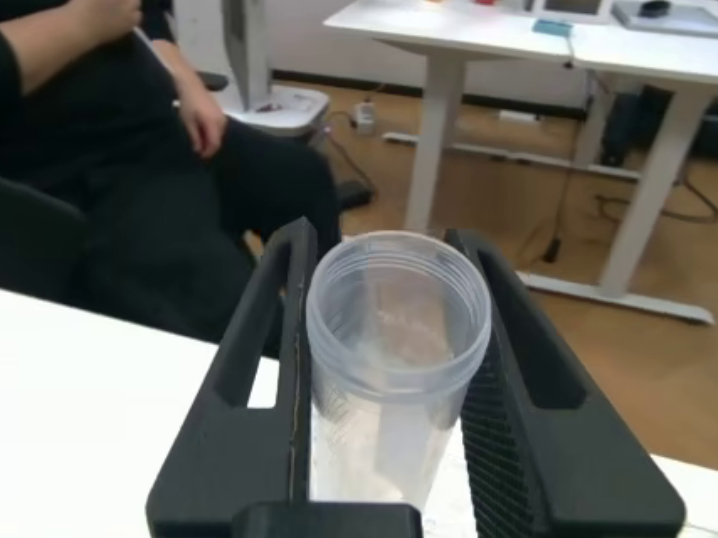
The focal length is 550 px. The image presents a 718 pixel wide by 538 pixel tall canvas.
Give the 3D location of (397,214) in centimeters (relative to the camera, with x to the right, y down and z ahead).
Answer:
(14.0, -20.1, 202.3)

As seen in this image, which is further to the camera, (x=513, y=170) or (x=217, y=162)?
(x=513, y=170)

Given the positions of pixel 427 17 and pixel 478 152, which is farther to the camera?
pixel 478 152

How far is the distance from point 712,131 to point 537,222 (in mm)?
1095

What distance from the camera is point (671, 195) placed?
7.365ft

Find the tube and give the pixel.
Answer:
[392,330]

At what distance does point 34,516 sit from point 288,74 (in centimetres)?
318.9

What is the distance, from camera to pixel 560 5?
1.559m

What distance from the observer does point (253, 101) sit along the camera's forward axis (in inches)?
78.67

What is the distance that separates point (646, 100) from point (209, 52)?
6.169 feet

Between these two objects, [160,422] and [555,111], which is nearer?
[160,422]

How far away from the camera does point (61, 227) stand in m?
0.652

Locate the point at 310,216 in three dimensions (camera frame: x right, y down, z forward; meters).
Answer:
(-0.103, -0.111, 1.144)

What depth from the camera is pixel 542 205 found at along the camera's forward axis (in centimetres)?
212.1

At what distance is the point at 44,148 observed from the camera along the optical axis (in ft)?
2.515

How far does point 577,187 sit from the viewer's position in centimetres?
226.8

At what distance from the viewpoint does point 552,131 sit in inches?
108.20

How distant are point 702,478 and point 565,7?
1.528m
